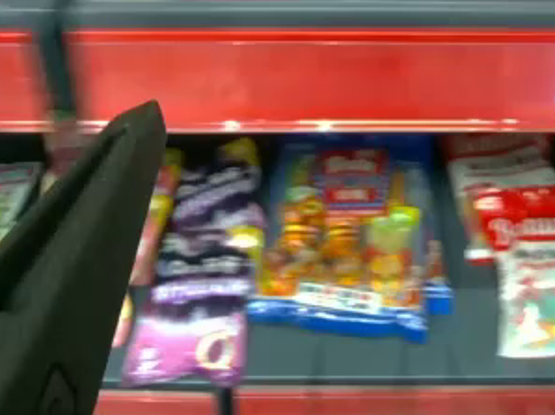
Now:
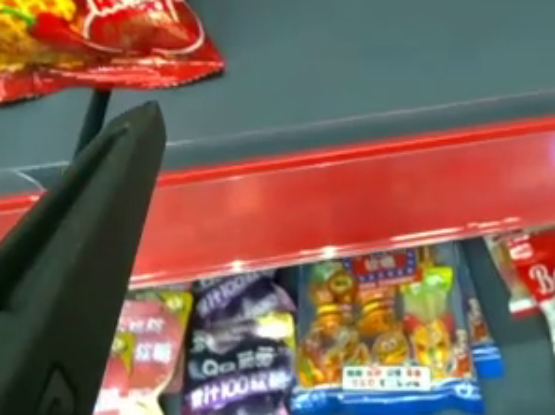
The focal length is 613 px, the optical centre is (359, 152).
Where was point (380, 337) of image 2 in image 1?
[339, 261]
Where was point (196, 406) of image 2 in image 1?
[158, 299]
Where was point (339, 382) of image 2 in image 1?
[294, 295]
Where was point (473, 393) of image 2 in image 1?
[418, 324]
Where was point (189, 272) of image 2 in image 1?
hidden
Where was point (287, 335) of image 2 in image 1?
[253, 248]
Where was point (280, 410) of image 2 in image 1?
[236, 313]
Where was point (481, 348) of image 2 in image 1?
[433, 287]
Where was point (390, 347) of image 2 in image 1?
[346, 270]
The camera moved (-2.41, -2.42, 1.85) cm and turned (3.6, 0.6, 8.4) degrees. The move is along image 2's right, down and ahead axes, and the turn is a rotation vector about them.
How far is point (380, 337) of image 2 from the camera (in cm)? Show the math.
Same point in image 1: (339, 261)
Lens distortion: small
Corrected for the turn = (339, 261) rotated by (-3.6, -0.6, -8.4) degrees = (351, 303)
Disparity in y = 303 - 337 = -34 px
Pixels from centre = 303 - 152 = 151 px
Depth = (focal length * move down - pixels from centre * move ahead) / disparity = (613 * (-2.42) - 151 * 1.85) / (-34) = (-1483.46 - 279.35) / (-34) = -1762.81 / (-34) = 51.8 cm
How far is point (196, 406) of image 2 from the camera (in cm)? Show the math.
Same point in image 1: (158, 299)
Lens distortion: small
Corrected for the turn = (158, 299) rotated by (-3.6, -0.6, -8.4) degrees = (174, 370)
Disparity in y = 370 - 406 = -36 px
Pixels from centre = 370 - 152 = 218 px
Depth = (focal length * move down - pixels from centre * move ahead) / disparity = (613 * (-2.42) - 218 * 1.85) / (-36) = (-1483.46 - 403.3) / (-36) = -1886.76 / (-36) = 52.4 cm
